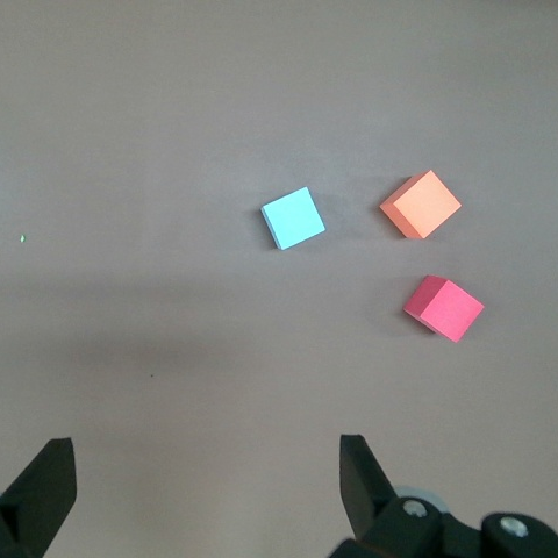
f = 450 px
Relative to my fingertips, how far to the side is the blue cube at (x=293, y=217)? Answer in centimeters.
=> 8.4 cm to the right
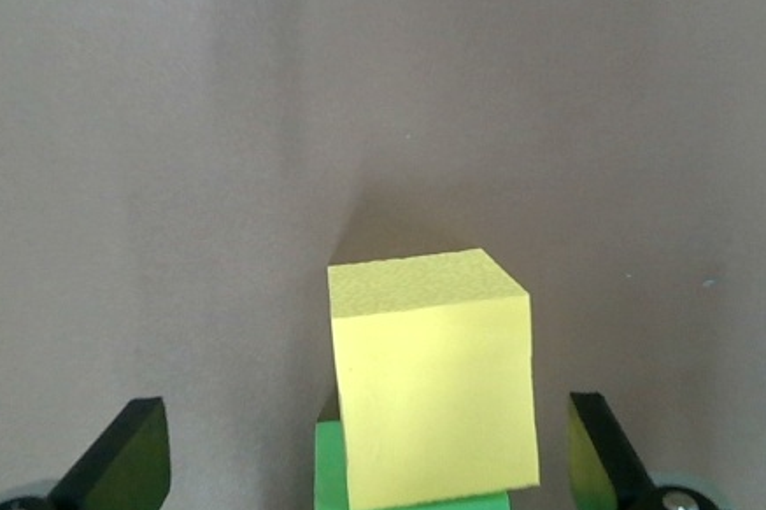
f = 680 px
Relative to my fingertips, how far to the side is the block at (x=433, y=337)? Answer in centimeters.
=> 1.7 cm to the right
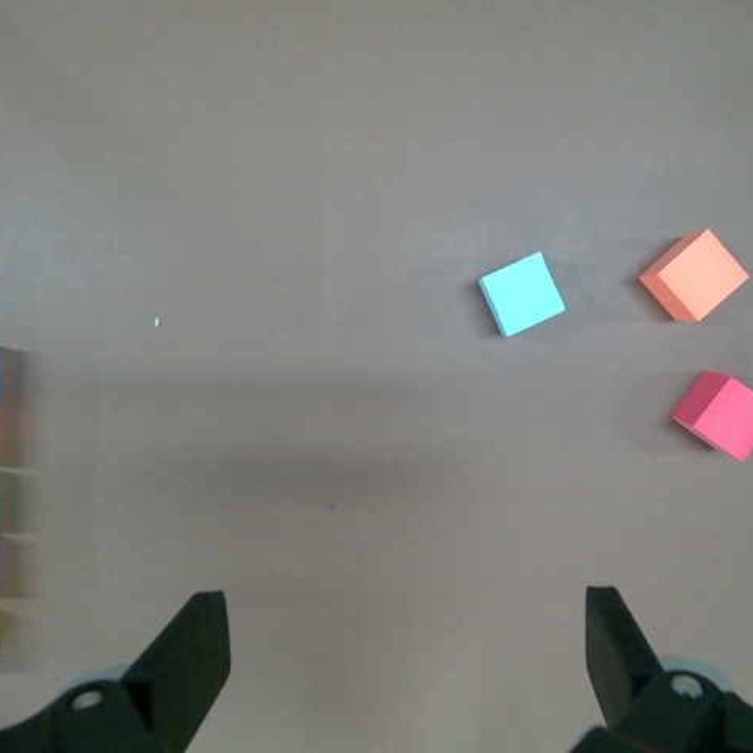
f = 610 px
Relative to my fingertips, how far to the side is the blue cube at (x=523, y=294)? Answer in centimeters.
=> 8.4 cm to the right
